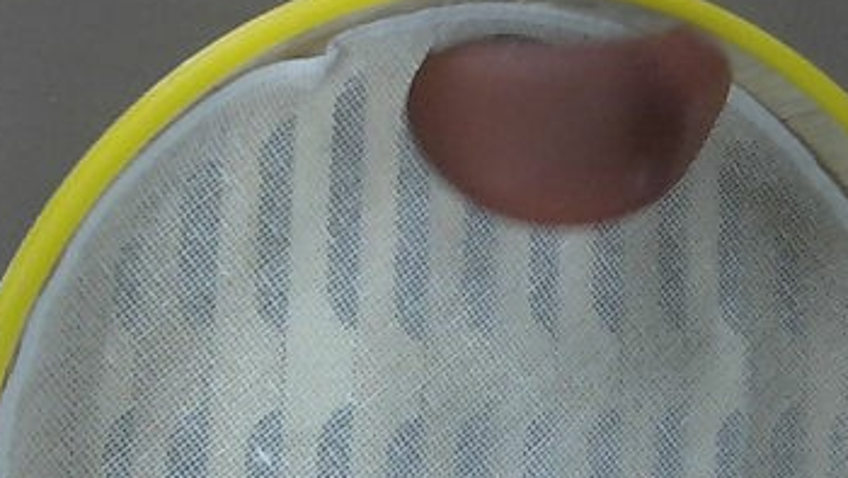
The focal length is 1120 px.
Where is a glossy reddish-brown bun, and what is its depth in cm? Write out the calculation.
Location: (543, 132)
Edge pixels: (416, 137), (714, 122)
Size in pixels = √((714 − 416)² + (137 − 122)²) = 298 px
Physical size ≈ 7.4 cm
Depth = focal length × physical size / size in pixels = 1120 × 7.4 / 298 = 27.8 cm
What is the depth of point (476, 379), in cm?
31.3
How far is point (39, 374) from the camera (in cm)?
26.3
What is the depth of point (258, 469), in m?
0.301
